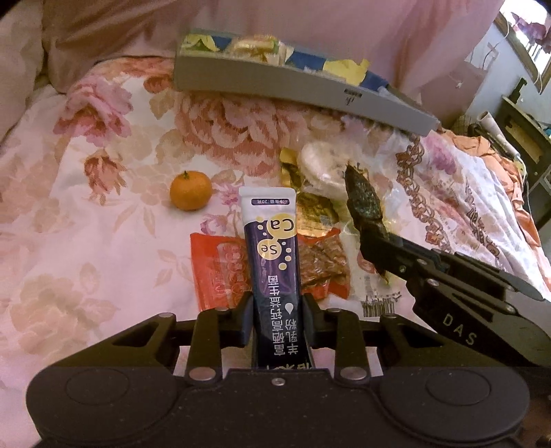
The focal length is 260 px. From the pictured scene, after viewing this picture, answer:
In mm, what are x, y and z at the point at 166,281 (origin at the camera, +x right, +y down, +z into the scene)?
(-79, 32, 171)

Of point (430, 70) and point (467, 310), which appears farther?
point (430, 70)

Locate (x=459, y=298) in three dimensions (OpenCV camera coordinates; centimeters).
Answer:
(9.0, 3.0, 10.1)

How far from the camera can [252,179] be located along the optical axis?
25.7cm

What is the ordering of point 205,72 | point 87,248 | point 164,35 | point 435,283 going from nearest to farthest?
1. point 435,283
2. point 87,248
3. point 205,72
4. point 164,35

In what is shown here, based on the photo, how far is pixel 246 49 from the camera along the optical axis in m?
0.197

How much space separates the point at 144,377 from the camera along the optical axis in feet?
0.173

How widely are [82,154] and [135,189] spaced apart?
70 millimetres

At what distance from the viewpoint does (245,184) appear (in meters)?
0.250

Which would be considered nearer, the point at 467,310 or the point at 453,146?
the point at 467,310

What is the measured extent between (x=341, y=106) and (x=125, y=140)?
0.764ft

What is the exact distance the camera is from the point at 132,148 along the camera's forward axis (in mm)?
217

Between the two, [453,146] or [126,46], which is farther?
[453,146]

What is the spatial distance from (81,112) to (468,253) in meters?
0.540

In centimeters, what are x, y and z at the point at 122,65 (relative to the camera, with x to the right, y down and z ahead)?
(-18.4, -20.2, 21.1)

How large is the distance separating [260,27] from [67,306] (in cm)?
52.2

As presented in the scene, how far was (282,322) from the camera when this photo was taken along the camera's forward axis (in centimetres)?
13.4

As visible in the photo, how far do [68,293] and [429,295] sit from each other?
0.713 ft

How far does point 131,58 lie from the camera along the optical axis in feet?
0.753

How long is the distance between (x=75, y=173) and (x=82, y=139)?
41 mm

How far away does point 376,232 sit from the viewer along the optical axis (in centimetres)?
16.9

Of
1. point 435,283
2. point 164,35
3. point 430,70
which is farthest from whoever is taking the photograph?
point 430,70

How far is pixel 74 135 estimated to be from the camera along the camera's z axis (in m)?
0.184
